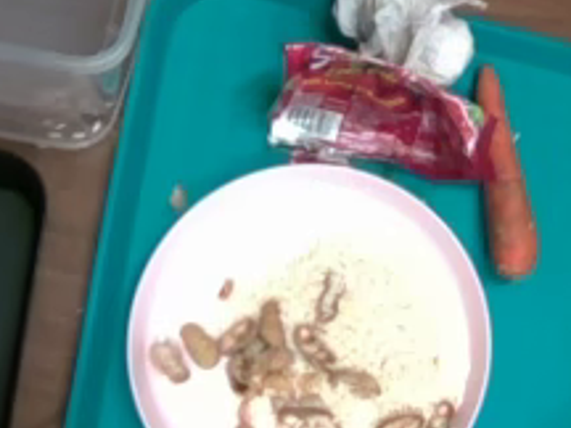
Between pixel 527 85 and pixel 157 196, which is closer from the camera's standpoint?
pixel 157 196

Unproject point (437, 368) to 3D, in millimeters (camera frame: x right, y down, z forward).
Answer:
(83, 84, 462)

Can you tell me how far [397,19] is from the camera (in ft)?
1.483

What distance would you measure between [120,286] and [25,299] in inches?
1.72

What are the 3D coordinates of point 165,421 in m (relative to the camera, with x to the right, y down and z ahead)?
(-0.057, 0.103, 0.443)

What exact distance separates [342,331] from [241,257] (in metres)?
0.065

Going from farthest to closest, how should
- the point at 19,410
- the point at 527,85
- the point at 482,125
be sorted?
the point at 527,85 → the point at 482,125 → the point at 19,410

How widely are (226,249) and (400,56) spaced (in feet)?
0.447

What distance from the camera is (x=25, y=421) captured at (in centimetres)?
44.5

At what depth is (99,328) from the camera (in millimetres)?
449

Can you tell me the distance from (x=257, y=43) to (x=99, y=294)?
0.530ft

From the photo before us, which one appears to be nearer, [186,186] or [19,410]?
[19,410]

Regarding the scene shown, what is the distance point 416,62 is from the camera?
0.455m

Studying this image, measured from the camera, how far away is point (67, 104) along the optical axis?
431mm

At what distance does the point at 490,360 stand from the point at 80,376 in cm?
21.5

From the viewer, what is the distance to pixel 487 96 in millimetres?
493

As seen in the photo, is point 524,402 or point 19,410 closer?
point 19,410

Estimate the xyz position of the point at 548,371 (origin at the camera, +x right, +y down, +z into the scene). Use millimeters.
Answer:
(152, 92, 481)

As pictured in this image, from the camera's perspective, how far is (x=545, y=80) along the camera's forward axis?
1.705ft

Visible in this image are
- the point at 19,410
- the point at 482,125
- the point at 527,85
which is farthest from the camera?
the point at 527,85

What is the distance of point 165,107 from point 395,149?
0.125 m

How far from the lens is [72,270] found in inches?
18.18

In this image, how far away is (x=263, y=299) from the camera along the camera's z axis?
459 mm
